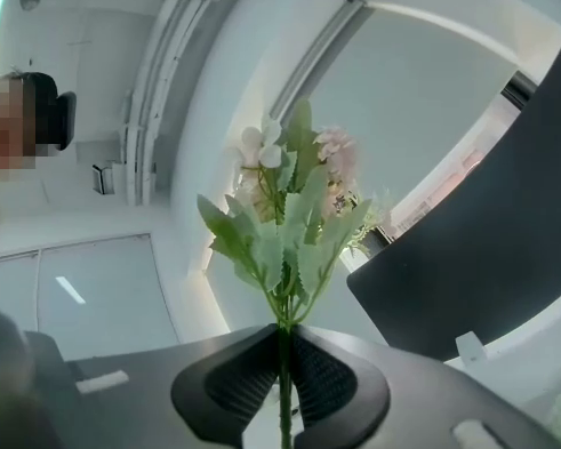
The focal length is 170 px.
- the spot at (203, 301) distance from the spot at (167, 282) (m): 0.38
- the spot at (378, 294) camera depth (m): 0.26
- farther from camera (the spot at (167, 282) vs the spot at (231, 250)): spot at (167, 282)
- lens-to-spot at (136, 207) distance (m): 1.71
- the spot at (136, 159) distance to camera (m): 1.44
- the spot at (203, 301) z-depth (m): 1.39
